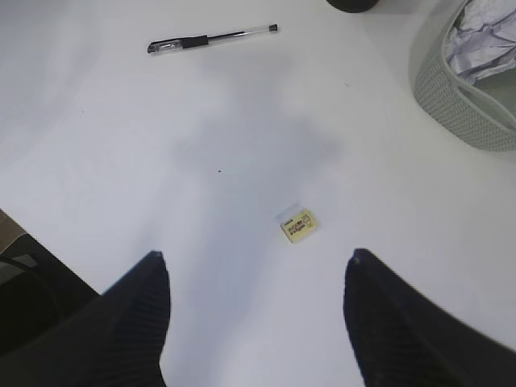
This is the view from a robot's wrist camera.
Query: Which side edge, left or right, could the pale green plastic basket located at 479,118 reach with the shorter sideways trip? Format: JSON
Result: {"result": "right"}
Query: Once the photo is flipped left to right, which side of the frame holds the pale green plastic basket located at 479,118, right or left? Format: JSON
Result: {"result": "left"}
